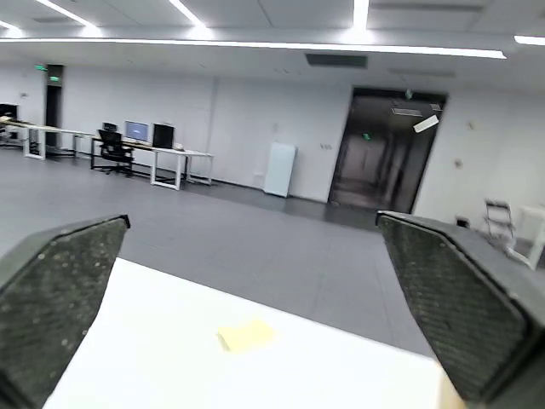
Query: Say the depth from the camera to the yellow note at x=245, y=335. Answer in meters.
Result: 0.418
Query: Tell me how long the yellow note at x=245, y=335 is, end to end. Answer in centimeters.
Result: 9.2
